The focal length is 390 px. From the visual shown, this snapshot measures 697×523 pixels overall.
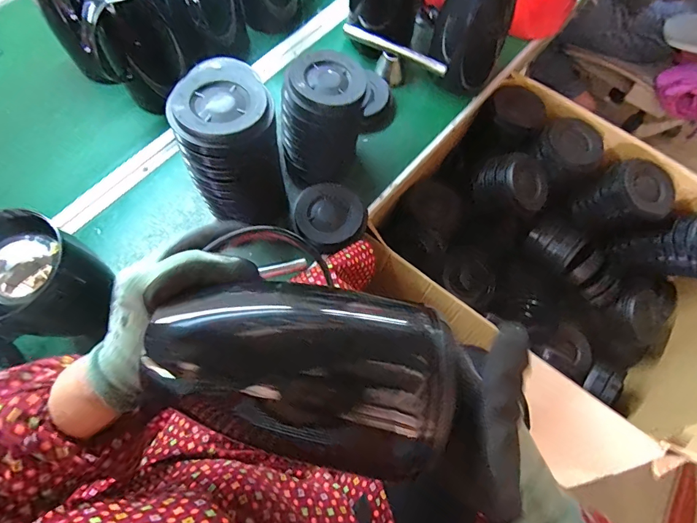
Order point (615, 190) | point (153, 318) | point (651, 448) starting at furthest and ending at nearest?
1. point (615, 190)
2. point (651, 448)
3. point (153, 318)

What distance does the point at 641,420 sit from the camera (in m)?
0.69

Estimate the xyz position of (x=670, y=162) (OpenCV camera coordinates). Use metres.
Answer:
(0.638, -0.195, 0.766)

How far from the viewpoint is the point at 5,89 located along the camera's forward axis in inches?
30.50

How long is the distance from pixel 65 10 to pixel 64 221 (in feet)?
1.06

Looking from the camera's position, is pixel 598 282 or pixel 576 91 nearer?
pixel 598 282

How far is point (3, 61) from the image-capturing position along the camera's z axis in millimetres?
750

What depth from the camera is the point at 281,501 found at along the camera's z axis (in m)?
0.35

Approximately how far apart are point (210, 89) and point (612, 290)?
79.3cm

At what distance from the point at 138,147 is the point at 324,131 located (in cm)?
32.9

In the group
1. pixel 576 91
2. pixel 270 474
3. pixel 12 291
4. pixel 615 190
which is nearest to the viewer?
pixel 270 474

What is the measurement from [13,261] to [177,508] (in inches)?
13.85

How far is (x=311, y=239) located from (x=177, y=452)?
0.34m

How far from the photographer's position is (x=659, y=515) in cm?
115.3

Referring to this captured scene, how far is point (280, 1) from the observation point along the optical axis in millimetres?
781

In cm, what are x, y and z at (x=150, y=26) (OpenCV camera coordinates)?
(-33.8, -40.2, 66.2)

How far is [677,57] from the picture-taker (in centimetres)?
103.7

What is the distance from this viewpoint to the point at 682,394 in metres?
0.68

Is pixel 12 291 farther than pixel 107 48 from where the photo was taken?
No

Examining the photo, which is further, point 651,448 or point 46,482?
point 651,448

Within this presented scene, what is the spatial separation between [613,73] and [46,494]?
5.039 feet

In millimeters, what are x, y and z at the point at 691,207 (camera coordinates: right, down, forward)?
(668, -106, 754)

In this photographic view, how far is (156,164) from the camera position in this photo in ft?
2.23
